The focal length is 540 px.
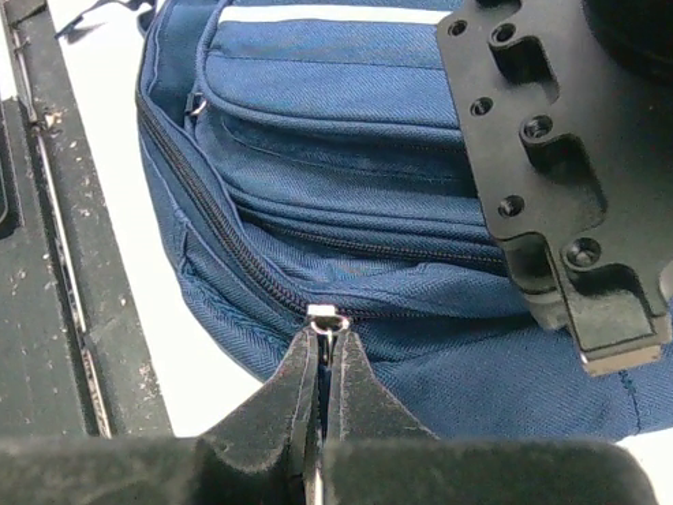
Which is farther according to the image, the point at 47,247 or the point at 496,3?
the point at 47,247

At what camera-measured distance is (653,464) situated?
6.48 inches

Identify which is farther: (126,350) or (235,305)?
(126,350)

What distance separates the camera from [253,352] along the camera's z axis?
0.186 metres

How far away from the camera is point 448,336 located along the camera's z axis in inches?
6.65

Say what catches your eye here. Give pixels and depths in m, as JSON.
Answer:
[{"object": "bag", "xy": [324, 124], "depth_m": 0.181}]

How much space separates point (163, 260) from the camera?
0.245 meters

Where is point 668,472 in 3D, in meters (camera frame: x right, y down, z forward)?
(0.106, 0.070, 0.163)

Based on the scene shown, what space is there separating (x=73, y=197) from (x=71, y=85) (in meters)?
0.092

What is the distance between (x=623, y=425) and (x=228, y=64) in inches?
7.38

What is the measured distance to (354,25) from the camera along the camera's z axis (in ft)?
0.651

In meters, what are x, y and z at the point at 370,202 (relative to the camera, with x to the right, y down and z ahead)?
(0.011, -0.016, 0.179)

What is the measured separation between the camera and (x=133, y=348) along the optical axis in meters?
0.230

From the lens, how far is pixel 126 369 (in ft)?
0.741

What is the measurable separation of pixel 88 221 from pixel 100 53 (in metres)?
0.132

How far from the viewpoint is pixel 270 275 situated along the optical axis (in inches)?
7.02

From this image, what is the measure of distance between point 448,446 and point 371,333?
5.54 inches

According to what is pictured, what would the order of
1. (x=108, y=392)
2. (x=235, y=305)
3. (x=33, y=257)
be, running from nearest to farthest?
(x=235, y=305) → (x=108, y=392) → (x=33, y=257)
